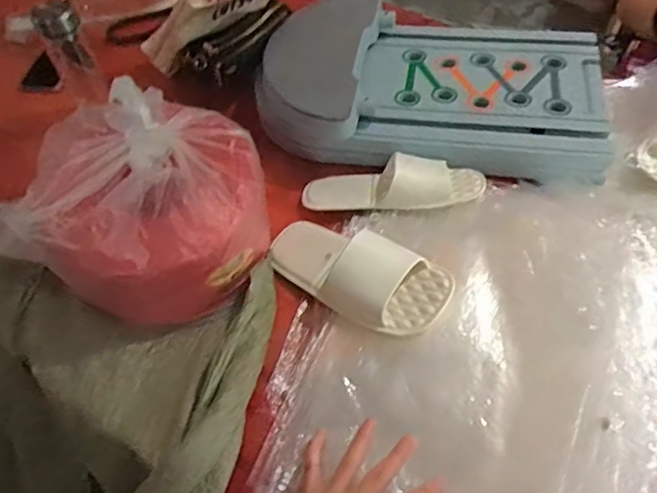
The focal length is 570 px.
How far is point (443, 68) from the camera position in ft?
2.91

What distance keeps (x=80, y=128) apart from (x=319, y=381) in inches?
16.20

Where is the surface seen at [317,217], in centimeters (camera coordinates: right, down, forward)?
(-1.6, -4.0, 79.9)

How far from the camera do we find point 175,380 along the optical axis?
2.136 feet

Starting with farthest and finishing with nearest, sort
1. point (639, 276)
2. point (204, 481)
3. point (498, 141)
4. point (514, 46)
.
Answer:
point (514, 46), point (498, 141), point (639, 276), point (204, 481)

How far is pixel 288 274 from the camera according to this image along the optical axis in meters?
0.70

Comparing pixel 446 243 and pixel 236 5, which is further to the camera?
pixel 236 5

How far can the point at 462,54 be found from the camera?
900 millimetres

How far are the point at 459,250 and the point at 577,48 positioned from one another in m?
0.44

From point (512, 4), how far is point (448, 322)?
172.1 centimetres

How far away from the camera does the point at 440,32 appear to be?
94.8 cm

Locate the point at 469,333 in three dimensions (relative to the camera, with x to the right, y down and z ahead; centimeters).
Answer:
(15.4, 9.5, 62.1)

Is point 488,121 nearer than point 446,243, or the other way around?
point 446,243

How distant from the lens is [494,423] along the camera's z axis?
567mm

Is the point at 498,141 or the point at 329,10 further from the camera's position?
the point at 329,10

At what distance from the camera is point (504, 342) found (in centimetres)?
60.3

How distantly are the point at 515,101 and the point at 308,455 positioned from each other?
569 mm

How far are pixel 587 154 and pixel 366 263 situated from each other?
1.203 feet

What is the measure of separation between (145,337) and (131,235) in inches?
5.91

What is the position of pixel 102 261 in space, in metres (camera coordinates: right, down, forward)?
(-0.238, 0.016, 0.591)

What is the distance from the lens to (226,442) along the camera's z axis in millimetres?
574

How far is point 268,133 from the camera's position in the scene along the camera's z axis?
0.89 meters

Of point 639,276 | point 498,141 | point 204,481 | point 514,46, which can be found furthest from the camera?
point 514,46
